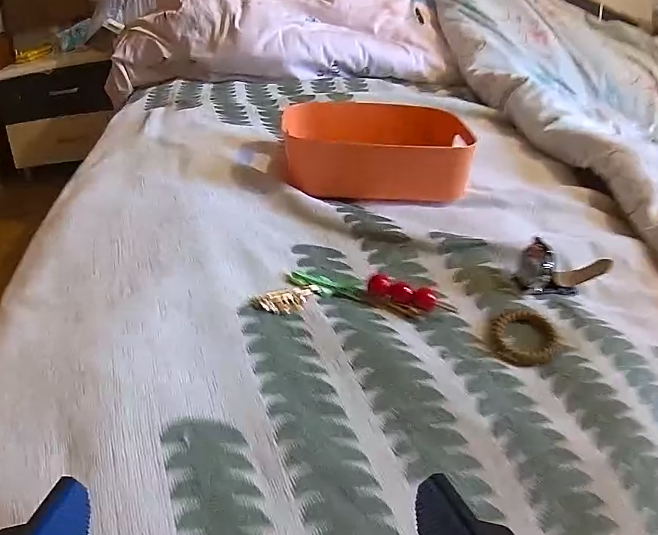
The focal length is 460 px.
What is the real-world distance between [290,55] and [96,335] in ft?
2.29

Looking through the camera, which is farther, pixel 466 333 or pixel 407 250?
pixel 407 250

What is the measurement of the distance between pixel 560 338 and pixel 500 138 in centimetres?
50.5

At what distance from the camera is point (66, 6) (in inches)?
50.22

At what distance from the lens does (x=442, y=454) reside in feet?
0.79

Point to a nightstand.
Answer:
[50, 106]

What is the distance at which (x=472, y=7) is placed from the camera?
3.219 feet

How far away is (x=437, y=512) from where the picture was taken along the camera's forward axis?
96 millimetres

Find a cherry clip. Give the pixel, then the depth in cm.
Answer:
(400,294), 34.0 cm

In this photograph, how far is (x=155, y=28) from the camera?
0.81m

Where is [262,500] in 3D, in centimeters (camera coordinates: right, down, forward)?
(-3.0, 11.2, 20.2)

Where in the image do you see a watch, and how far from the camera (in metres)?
(542, 263), 0.356 metres

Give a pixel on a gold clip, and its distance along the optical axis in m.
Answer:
(280, 302), 0.325 m

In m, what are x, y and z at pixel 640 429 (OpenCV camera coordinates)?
(0.216, 0.093, 0.247)

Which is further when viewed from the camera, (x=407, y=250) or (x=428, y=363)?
(x=407, y=250)

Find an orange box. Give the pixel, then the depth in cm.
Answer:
[377,148], 42.4 cm

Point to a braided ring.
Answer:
(524,335)

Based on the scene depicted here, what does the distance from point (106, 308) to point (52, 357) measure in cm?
5.3

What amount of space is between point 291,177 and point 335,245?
0.10 m

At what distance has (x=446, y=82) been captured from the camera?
956 mm

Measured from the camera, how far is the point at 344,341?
0.30 metres

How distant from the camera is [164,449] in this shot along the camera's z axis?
0.697ft

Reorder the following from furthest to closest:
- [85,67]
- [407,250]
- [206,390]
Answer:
[85,67] → [407,250] → [206,390]
